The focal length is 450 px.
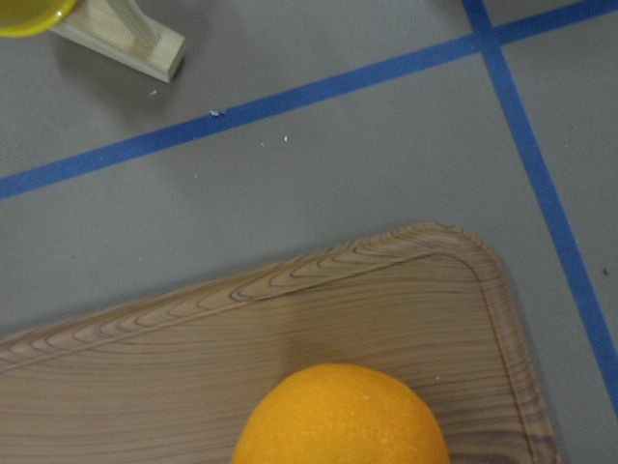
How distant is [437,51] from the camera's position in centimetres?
23.0

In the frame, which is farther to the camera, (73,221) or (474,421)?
(73,221)

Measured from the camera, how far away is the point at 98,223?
0.758 feet

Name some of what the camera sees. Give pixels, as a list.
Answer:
- orange [343,417]

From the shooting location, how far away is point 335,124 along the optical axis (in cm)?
23.0

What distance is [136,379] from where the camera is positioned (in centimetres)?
21.4

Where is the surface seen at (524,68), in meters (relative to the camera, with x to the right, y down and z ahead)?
(0.108, -0.083, 0.223)

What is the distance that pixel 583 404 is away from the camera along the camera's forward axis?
21.9 centimetres

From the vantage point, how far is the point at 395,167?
22.8 centimetres

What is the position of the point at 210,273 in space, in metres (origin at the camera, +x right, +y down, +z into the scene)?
(-0.049, 0.020, 0.224)

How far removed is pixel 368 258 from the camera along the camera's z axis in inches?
8.46

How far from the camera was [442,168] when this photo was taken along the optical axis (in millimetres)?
227

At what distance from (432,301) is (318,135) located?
3.92 inches

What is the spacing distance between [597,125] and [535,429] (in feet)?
0.498

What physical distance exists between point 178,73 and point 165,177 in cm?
5.4

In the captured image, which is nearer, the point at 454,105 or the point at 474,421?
the point at 474,421

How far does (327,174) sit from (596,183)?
133 millimetres
